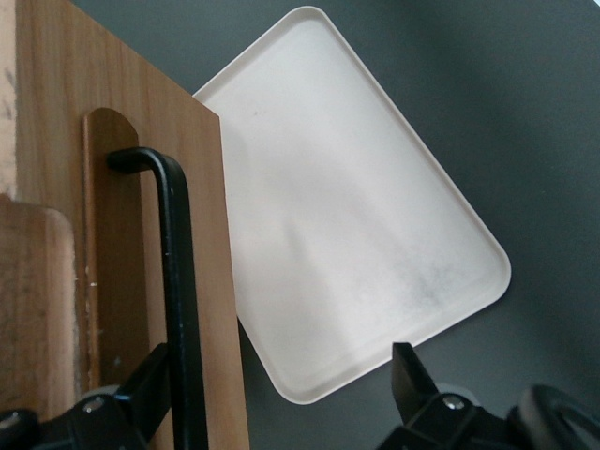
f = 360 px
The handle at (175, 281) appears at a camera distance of 13.1 cm.
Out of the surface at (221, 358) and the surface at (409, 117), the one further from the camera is the surface at (409, 117).
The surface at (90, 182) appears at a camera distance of 13.5 cm.
